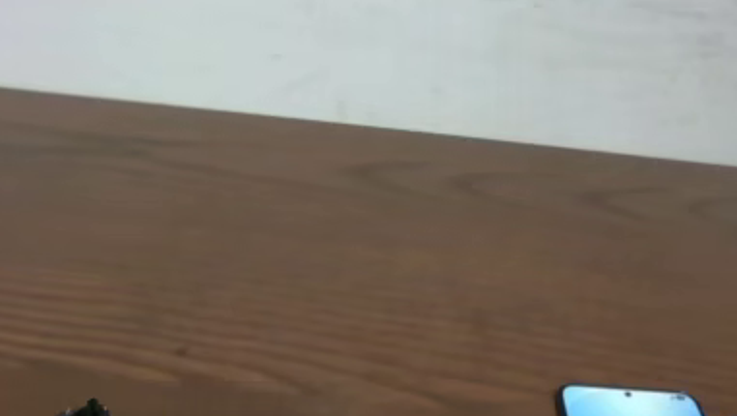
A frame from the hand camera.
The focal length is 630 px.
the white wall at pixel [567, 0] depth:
55 cm
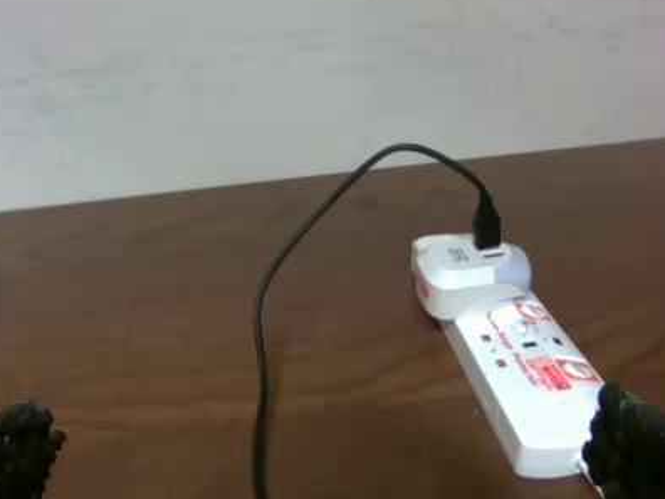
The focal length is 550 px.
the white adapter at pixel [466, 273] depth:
34 cm
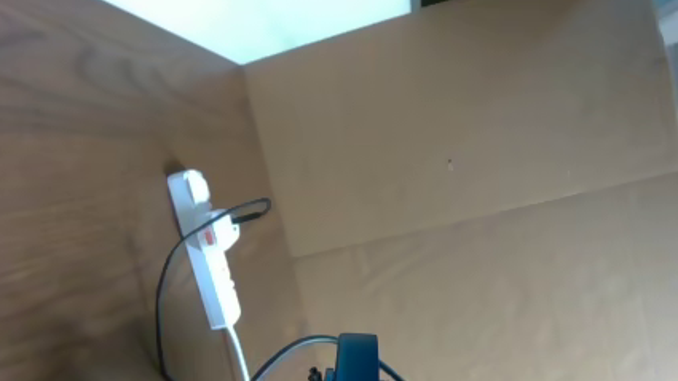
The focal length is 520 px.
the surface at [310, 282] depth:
107 cm
